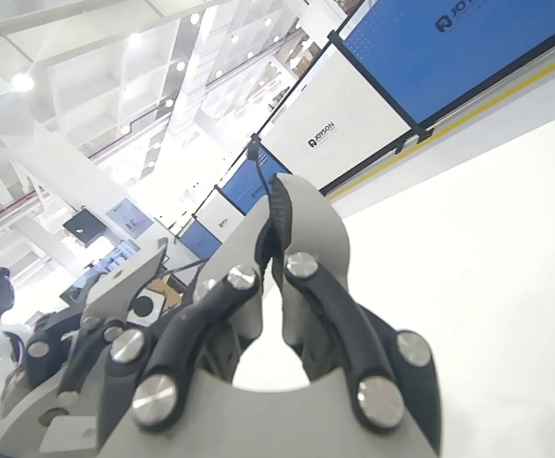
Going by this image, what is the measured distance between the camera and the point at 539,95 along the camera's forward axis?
60.38 inches

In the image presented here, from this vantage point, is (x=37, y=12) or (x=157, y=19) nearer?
(x=37, y=12)

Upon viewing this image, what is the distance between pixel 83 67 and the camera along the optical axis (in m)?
5.939

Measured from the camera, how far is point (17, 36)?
488.5 cm

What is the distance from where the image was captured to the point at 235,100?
8666mm

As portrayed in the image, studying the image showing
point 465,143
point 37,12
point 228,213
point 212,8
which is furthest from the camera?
point 212,8

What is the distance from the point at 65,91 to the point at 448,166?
752.0cm

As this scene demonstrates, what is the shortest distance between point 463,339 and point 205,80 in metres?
9.519

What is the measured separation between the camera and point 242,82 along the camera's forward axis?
28.754 ft

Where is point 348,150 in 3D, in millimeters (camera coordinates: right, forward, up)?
(710, 2765, 767)

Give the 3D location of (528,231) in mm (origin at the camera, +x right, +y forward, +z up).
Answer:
(223, 258, -1)

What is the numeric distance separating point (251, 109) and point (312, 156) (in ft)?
21.759

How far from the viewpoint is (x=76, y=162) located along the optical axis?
506.9 centimetres

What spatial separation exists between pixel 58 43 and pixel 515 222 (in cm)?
739.1

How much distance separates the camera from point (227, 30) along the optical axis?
8.183m

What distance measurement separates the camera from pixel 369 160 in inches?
107.97

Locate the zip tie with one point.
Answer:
(253, 150)

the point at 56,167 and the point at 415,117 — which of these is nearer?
the point at 415,117
